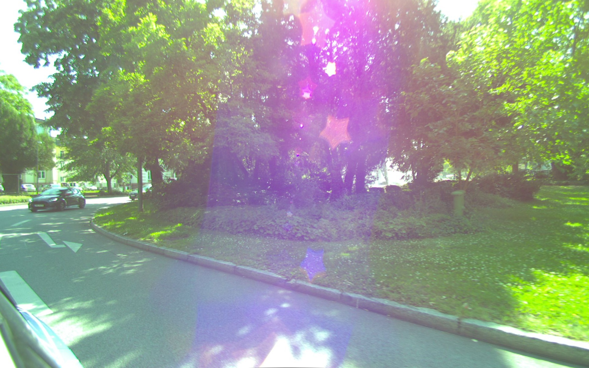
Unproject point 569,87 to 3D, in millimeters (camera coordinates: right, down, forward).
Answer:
(7276, -2410, 7977)

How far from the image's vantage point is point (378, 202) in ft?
27.7

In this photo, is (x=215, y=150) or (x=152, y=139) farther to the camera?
(x=215, y=150)

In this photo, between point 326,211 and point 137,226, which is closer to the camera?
point 326,211

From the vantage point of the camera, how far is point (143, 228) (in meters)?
9.34

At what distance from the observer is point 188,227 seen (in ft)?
30.0

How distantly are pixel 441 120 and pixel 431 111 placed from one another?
1.03m

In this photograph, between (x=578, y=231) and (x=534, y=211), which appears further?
(x=534, y=211)

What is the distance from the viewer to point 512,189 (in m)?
14.1

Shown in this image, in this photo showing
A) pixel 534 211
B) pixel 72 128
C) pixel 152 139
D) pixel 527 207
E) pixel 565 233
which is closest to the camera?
pixel 565 233

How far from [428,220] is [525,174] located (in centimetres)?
1100

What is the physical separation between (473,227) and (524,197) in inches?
389

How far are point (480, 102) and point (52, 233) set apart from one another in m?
14.1

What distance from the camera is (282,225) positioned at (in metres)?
7.20

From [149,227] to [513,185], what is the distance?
51.1 ft

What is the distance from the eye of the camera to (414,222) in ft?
22.2

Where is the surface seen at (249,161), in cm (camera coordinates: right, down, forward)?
(-338, -177, 2576)

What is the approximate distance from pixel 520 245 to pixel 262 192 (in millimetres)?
9647

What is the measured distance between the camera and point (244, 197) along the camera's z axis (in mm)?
12166

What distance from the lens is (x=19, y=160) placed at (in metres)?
41.8

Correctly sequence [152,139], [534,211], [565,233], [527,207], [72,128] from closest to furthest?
[565,233] < [152,139] < [534,211] < [527,207] < [72,128]

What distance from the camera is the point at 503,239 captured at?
597 cm

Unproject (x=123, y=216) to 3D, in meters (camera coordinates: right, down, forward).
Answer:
(-7.31, 1.42, 13.45)
